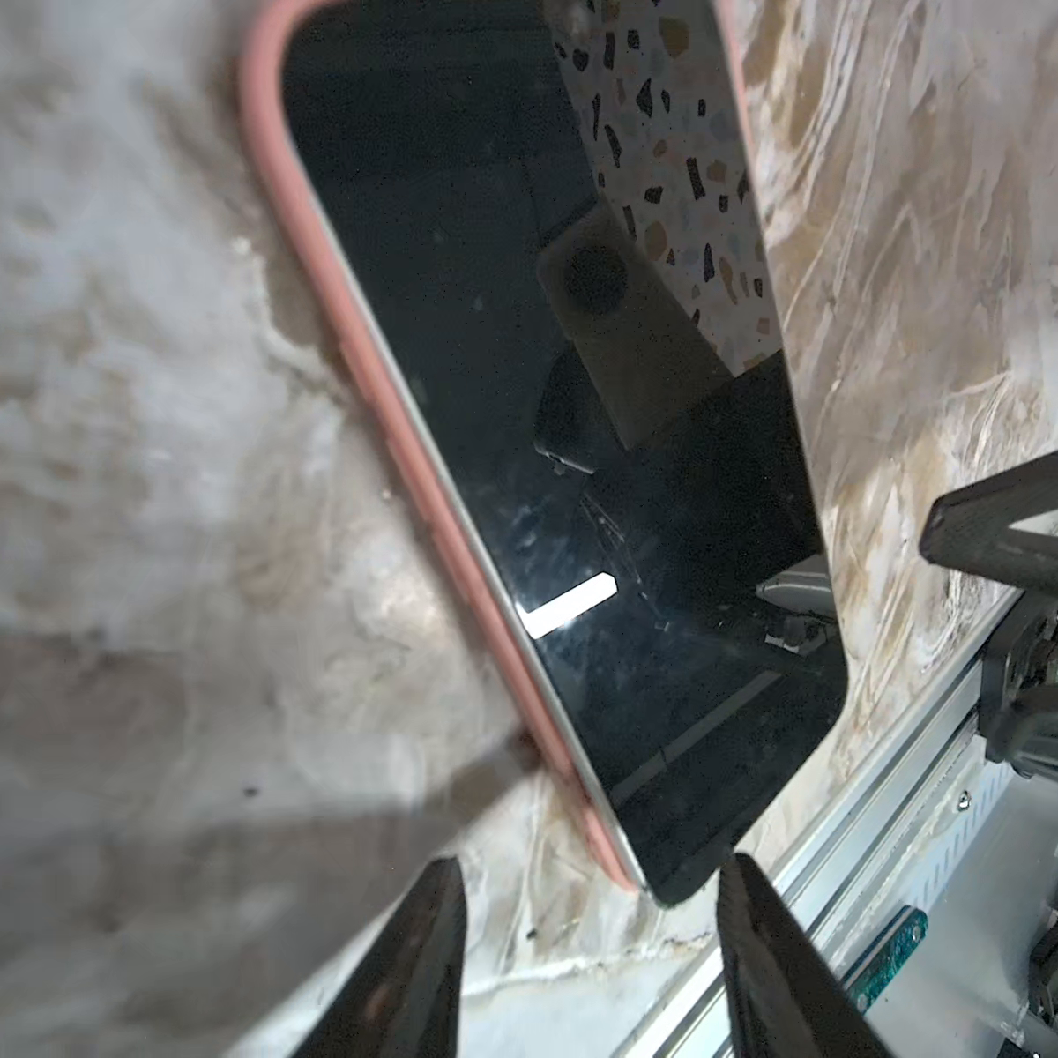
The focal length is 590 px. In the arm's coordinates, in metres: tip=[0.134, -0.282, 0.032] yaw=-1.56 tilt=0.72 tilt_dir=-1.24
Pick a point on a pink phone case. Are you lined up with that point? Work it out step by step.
Pink phone case: at (268, 38)
Going straight down, the gripper lands at: (507, 820)
Error right in the image ≈ -0.029 m
Error up in the image ≈ 0.106 m
Image right, in the arm's axes = (cos(yaw), sin(yaw)) = (cos(-1.56), sin(-1.56)) = (0.011, -1.000)
Image up, in the arm's axes = (-sin(yaw), cos(yaw)) = (1.000, 0.011)
Move = error right × image right + error up × image up = -0.029 × (0.011, -1.000) + 0.106 × (1.000, 0.011) = (0.106, 0.030) m
Goal = tip + move = (0.134, -0.282) + (0.106, 0.030) = (0.240, -0.252) m
Length of the move = √(0.106² + 0.030²) = 0.110 m
Lined up (within 0.02 m)? 0.110 ≥ 0.02, so no
